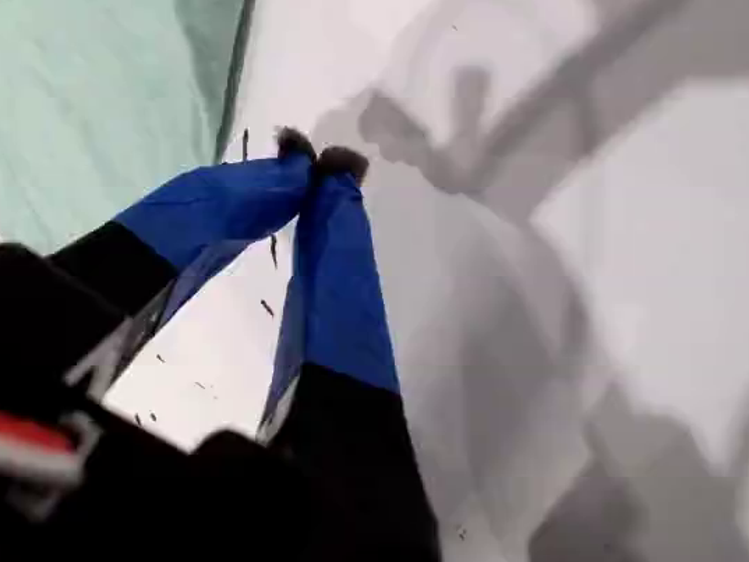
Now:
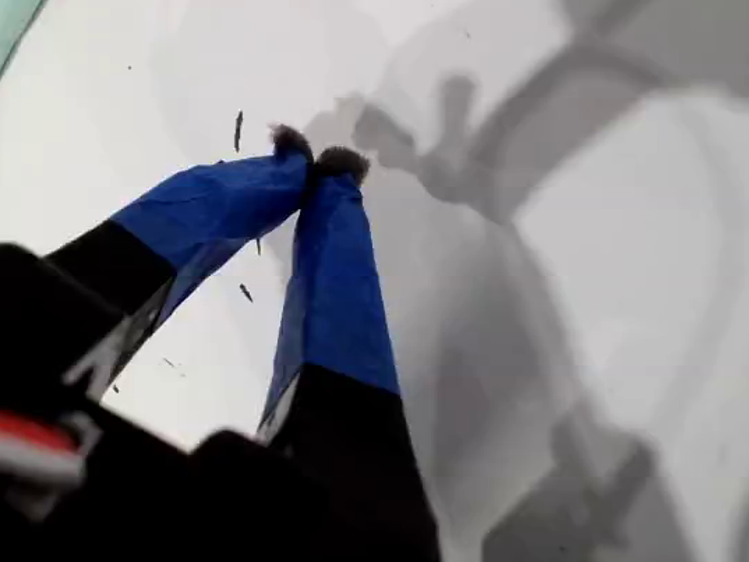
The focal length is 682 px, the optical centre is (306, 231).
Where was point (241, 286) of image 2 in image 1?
[262, 302]
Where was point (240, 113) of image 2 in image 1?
[246, 131]
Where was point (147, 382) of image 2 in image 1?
[181, 412]
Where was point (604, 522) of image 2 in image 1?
[648, 514]
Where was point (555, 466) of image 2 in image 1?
[593, 457]
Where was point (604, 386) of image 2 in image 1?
[630, 368]
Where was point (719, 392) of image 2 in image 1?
out of view
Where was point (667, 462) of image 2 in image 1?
[706, 442]
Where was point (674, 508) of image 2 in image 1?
[719, 492]
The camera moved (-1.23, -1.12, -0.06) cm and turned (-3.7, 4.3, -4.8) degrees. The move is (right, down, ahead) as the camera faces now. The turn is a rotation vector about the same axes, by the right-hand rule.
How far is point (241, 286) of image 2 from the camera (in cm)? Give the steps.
In image 1: (262, 302)
Lens distortion: small
With the camera's turn undone = (262, 302) rotated by (3.7, -4.3, 4.8) degrees = (207, 252)
Shift in x = 207 - 241 = -34 px
Pixels from centre = 207 - 306 = -99 px
Depth = (focal length * move right - pixels from centre * move ahead) / shift = (682 * (-1.23) - (-99) * (-0.06)) / (-34) = (-838.86 - 5.94) / (-34) = -844.8 / (-34) = 24.8 cm
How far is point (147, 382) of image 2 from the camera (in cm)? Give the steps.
In image 1: (181, 412)
Lens distortion: small
With the camera's turn undone = (181, 412) rotated by (3.7, -4.3, 4.8) degrees = (116, 355)
Shift in x = 116 - 147 = -31 px
Pixels from centre = 116 - 306 = -190 px
Depth = (focal length * move right - pixels from centre * move ahead) / shift = (682 * (-1.23) - (-190) * (-0.06)) / (-31) = (-838.86 - 11.4) / (-31) = -850.26 / (-31) = 27.4 cm
